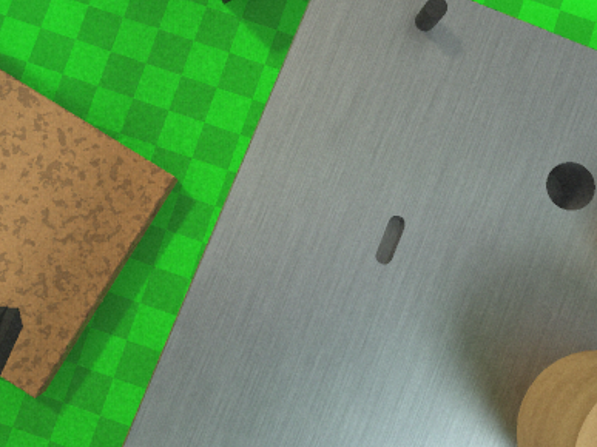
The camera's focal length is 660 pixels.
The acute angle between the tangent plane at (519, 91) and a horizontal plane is 0 degrees.
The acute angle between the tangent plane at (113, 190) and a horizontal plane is 0 degrees.
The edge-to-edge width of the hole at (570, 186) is 1.3 centimeters.
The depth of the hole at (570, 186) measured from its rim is 1.8 centimeters.
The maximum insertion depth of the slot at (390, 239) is 0.5 centimeters.
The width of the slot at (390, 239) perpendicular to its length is 0.4 centimeters.
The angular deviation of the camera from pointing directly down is 6 degrees.
